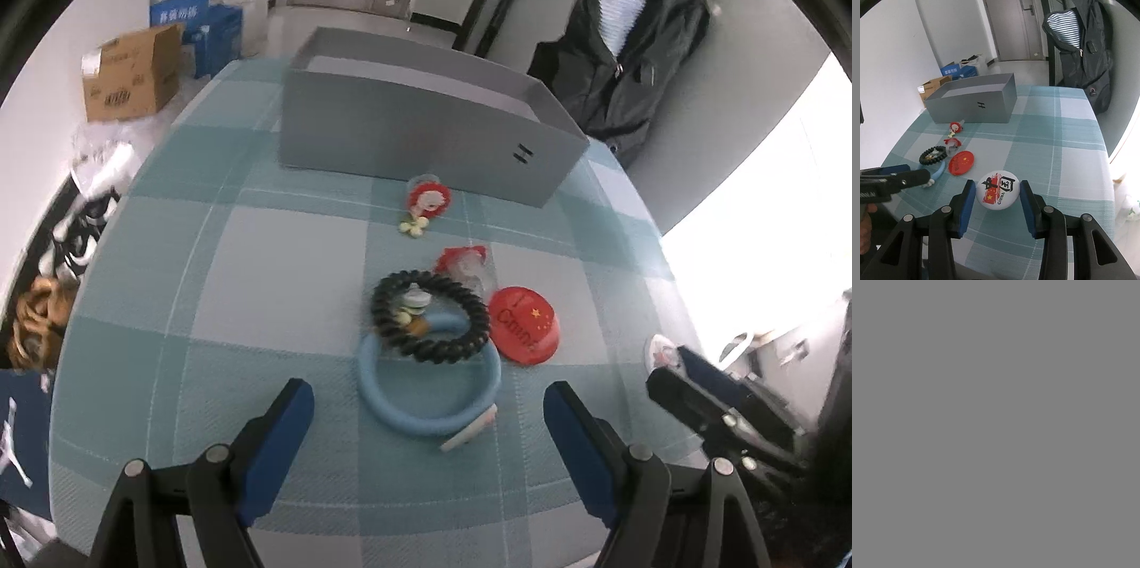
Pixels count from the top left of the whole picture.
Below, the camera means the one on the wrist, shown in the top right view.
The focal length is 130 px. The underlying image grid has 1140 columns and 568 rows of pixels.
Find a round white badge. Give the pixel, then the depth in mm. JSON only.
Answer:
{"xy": [997, 190], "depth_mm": 112}

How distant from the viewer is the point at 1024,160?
0.560 ft

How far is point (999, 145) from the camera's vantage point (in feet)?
0.651

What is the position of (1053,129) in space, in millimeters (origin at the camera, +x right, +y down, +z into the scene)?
(86, -18, 201)

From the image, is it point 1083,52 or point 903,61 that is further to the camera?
point 903,61

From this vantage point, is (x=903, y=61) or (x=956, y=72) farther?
(x=956, y=72)

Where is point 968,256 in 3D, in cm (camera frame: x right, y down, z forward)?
(-3.2, 11.9, 9.4)

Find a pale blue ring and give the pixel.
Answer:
[939, 170]

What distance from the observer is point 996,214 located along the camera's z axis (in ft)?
0.415

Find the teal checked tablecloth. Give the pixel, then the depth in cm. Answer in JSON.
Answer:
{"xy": [1048, 150], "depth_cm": 17.3}

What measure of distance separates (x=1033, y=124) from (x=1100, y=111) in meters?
0.333

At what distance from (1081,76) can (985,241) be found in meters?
0.455

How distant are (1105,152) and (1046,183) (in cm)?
10.5

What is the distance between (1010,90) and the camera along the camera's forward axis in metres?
0.234

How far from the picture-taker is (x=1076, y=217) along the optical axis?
0.214ft

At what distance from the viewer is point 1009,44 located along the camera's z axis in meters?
1.947

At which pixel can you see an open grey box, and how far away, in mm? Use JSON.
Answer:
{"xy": [973, 105], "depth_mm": 223}

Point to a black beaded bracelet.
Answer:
(933, 156)

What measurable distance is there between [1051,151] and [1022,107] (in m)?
0.123

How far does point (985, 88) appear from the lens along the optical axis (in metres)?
0.294

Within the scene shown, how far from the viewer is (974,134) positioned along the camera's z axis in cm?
23.0

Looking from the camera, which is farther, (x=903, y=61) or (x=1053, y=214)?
(x=903, y=61)

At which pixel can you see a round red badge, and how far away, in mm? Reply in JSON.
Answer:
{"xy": [961, 165], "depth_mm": 177}
